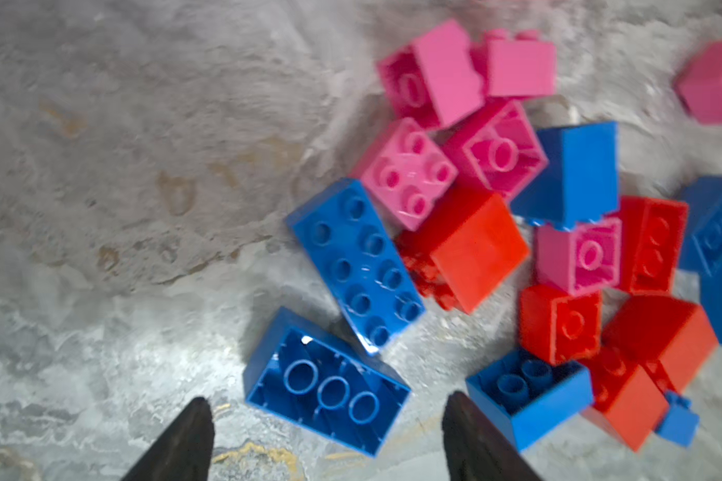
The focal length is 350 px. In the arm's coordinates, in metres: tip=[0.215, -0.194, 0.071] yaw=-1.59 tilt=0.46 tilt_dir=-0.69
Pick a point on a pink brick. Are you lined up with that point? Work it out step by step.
Pink brick: pixel (494, 150)
Where the gripper would land: (286, 337)
Gap right in the image ≈ 0.095 m
Gap up in the image ≈ 0.071 m
Image right, in the arm's axes = (cos(yaw), sin(yaw)) = (cos(-1.59), sin(-1.59)) = (-0.019, -1.000)
Image up, in the arm's axes = (-sin(yaw), cos(yaw)) = (1.000, -0.019)
Move = gap right × image right + gap up × image up = 0.095 × (-0.019, -1.000) + 0.071 × (1.000, -0.019) = (0.069, -0.096) m
Goal = tip + move = (0.215, -0.194) + (0.069, -0.096) = (0.284, -0.290) m
Distance to move = √(0.069² + (-0.096)²) = 0.118 m
Lined up (within 0.02 m)? 0.118 ≥ 0.02, so no
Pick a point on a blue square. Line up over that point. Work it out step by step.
Blue square: pixel (529, 395)
Where the gripper would land: (286, 337)
Gap right in the image ≈ 0.123 m
Gap up in the image ≈ -0.044 m
Image right, in the arm's axes = (cos(yaw), sin(yaw)) = (cos(-1.59), sin(-1.59)) = (-0.019, -1.000)
Image up, in the arm's axes = (-sin(yaw), cos(yaw)) = (1.000, -0.019)
Move = gap right × image right + gap up × image up = 0.123 × (-0.019, -1.000) + (-0.044) × (1.000, -0.019) = (-0.046, -0.122) m
Goal = tip + move = (0.215, -0.194) + (-0.046, -0.122) = (0.169, -0.316) m
Distance to move = √((-0.046)² + (-0.122)²) = 0.130 m
Already lined up (within 0.02 m)? 0.130 ≥ 0.02, so no
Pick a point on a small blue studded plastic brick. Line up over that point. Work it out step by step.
Small blue studded plastic brick: pixel (335, 224)
Where the gripper would land: (286, 337)
Gap right in the image ≈ 0.018 m
Gap up in the image ≈ 0.042 m
Image right, in the arm's axes = (cos(yaw), sin(yaw)) = (cos(-1.59), sin(-1.59)) = (-0.019, -1.000)
Image up, in the arm's axes = (-sin(yaw), cos(yaw)) = (1.000, -0.019)
Move = gap right × image right + gap up × image up = 0.018 × (-0.019, -1.000) + 0.042 × (1.000, -0.019) = (0.042, -0.019) m
Goal = tip + move = (0.215, -0.194) + (0.042, -0.019) = (0.257, -0.213) m
Distance to move = √(0.042² + (-0.019)²) = 0.046 m
Already lined up (within 0.02 m)? 0.046 ≥ 0.02, so no
